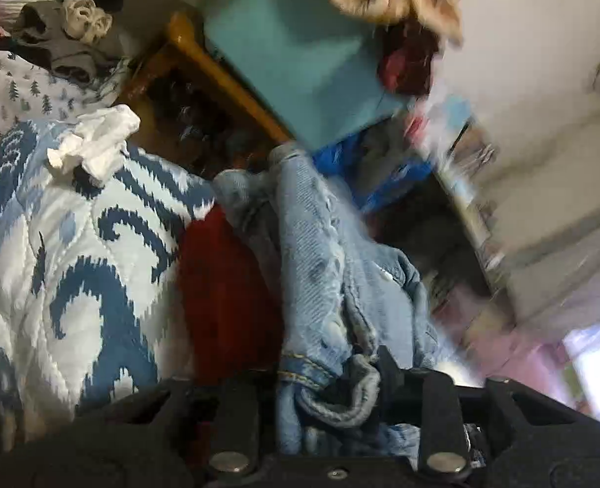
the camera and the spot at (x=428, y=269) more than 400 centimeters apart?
no
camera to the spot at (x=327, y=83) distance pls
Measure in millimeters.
The spot at (x=327, y=83) is at a depth of 748 millimeters.
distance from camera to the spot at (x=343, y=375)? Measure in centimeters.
The spot at (x=343, y=375) sits 9.3 centimeters from the camera.
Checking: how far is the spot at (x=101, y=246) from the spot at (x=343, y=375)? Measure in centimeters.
As the crow flies, the spot at (x=101, y=246) to the spot at (x=343, y=375) is 13.4 centimeters.
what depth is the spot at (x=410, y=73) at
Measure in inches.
The spot at (x=410, y=73) has a depth from the camera of 25.5 inches.
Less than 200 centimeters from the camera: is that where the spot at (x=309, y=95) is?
yes
